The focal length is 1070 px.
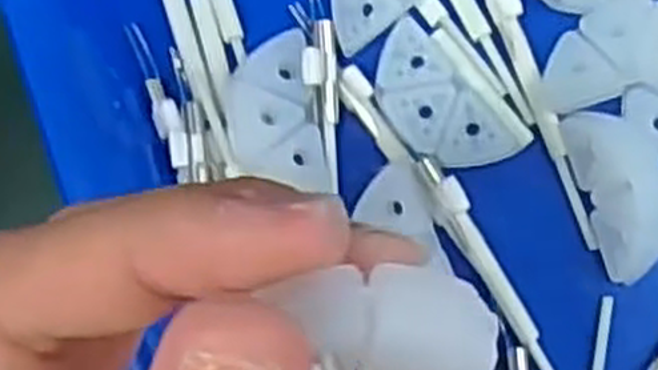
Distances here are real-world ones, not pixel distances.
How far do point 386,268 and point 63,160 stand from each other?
0.408 feet

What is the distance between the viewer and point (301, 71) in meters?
0.245

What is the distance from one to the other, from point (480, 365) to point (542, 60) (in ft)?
0.373

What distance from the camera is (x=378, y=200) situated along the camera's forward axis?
0.783 ft

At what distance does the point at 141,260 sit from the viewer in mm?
130

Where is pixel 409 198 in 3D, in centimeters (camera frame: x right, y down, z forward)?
(1.8, 0.3, 24.0)

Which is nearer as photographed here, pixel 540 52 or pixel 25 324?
pixel 25 324

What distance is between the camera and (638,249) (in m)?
0.227

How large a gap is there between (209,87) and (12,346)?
0.122m

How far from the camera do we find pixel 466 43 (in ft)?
0.805

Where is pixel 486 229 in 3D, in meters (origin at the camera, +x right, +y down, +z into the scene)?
(0.036, 0.010, 0.239)

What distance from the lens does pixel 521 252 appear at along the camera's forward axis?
0.786 ft

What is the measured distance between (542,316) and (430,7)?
7.6 cm

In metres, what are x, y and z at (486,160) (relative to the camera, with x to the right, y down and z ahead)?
(0.036, -0.006, 0.240)

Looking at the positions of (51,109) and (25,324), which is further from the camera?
(51,109)

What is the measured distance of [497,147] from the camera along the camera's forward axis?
9.46 inches

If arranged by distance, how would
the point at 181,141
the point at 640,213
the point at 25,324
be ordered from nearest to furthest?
the point at 25,324 → the point at 640,213 → the point at 181,141

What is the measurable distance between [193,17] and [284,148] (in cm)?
3.9

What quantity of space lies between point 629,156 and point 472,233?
0.039m

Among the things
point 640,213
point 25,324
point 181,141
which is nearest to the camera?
point 25,324

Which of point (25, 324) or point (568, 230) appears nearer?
point (25, 324)

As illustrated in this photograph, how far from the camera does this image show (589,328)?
0.238 metres

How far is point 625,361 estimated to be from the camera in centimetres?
23.6
